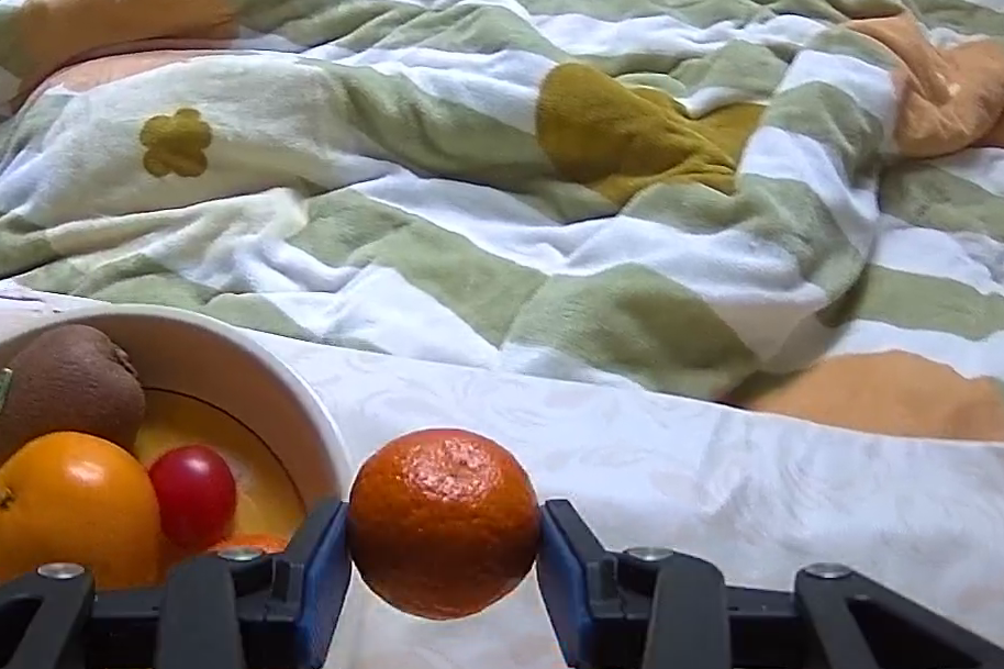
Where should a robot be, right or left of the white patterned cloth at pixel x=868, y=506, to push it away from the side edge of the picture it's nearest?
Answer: right
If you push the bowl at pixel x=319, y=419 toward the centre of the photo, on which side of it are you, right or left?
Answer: left
